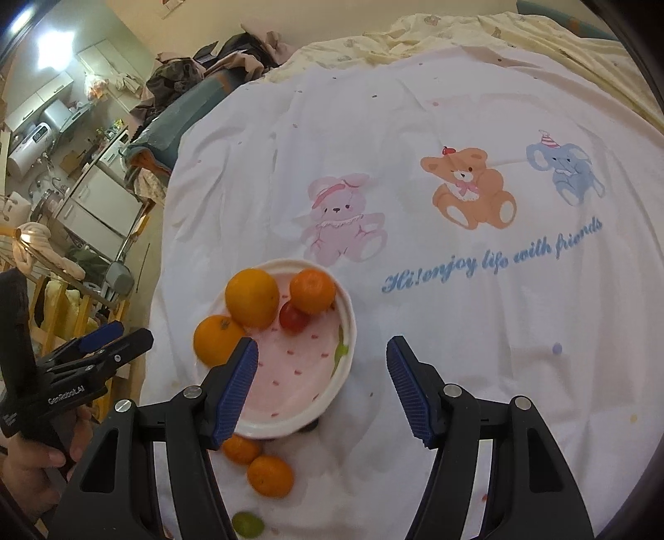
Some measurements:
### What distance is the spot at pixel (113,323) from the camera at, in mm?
203 millimetres

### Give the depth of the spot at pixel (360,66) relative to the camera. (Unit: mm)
549 millimetres

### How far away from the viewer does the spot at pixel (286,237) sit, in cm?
32.8 centimetres

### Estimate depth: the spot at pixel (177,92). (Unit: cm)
56.8 centimetres

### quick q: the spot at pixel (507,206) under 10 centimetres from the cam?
no

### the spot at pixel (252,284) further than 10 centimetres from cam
yes

